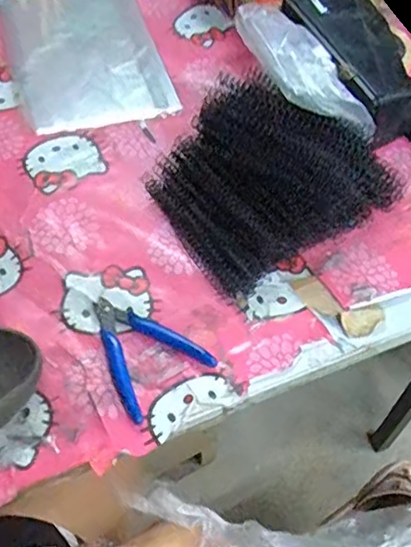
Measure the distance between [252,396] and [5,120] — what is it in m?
0.416

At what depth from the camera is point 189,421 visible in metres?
0.486

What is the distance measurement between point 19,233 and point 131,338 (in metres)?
0.160

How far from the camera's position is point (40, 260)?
566mm

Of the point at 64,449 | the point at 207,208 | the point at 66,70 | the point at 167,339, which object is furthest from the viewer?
the point at 66,70

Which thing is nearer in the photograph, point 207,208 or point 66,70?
point 207,208

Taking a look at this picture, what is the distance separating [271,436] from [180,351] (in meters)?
0.704

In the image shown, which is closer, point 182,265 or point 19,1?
point 182,265

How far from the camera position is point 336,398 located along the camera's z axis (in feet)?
3.813

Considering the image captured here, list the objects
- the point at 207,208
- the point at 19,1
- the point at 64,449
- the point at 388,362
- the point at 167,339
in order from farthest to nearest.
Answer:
the point at 388,362 > the point at 19,1 > the point at 207,208 > the point at 167,339 > the point at 64,449

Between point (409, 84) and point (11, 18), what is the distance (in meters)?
0.504

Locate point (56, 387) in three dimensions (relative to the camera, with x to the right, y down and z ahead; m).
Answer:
(-0.124, 0.095, 0.498)

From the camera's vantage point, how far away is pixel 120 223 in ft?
1.955

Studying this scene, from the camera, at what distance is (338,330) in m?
0.531

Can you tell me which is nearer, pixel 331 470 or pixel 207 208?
pixel 207 208

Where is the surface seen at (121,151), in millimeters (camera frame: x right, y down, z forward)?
(-89, -130, 647)

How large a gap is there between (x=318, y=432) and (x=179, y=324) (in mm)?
735

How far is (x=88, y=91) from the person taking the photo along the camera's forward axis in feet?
2.292

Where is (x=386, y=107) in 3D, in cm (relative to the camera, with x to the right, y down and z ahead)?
(18.2, -16.7, 60.0)

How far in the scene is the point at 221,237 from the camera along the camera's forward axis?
578 mm

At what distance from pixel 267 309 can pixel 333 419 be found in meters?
0.707

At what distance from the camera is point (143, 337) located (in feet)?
1.734

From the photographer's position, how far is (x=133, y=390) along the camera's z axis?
49.6 cm
